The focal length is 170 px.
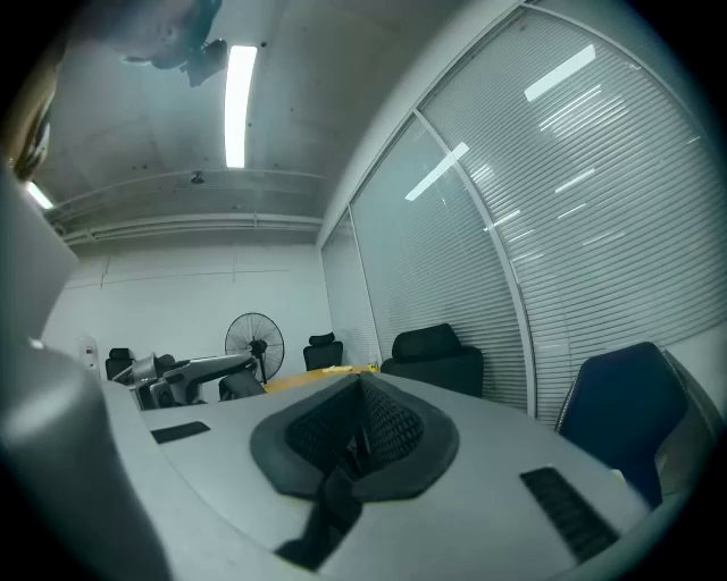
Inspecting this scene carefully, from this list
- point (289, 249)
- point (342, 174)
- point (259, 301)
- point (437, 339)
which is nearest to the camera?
point (437, 339)

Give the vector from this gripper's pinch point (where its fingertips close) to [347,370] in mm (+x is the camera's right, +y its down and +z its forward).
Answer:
(-134, 629, 1202)

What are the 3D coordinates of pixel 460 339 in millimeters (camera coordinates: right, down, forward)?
(507, 281, 816)

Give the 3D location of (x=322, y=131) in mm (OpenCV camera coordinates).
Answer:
(-539, -1983, 1708)

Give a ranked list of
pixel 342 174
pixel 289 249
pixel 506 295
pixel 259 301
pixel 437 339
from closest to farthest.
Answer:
pixel 506 295 → pixel 437 339 → pixel 342 174 → pixel 259 301 → pixel 289 249

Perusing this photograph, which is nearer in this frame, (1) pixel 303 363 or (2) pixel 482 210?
(2) pixel 482 210

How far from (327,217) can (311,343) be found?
1683 mm

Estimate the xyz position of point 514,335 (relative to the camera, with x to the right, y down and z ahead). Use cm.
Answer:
(64.5, 21.1, 58.9)

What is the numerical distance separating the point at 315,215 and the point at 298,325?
1718mm

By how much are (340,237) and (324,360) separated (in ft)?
4.825

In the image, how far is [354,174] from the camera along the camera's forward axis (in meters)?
1.578

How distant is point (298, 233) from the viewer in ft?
8.880

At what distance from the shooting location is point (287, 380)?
48.05 inches

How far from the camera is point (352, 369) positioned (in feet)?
4.348

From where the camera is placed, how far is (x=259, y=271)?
7.435ft

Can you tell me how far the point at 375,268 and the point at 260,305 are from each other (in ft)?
5.676

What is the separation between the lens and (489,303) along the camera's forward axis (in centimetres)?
69.1

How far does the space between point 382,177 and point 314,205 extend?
5.646ft

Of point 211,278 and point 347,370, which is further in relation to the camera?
point 211,278

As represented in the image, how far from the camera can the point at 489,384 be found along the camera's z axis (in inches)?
26.12

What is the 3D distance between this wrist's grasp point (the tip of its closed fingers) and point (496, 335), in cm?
84.0

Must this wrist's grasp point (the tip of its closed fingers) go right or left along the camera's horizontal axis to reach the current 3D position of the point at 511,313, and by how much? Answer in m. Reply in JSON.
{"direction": "right", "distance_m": 0.640}

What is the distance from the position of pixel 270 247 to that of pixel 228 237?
0.689 m

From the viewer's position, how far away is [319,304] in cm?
248.6

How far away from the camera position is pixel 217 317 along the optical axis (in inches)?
72.67

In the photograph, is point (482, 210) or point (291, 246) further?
point (291, 246)

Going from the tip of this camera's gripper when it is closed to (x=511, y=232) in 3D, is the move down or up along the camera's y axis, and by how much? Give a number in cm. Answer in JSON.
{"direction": "up", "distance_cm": 28.2}
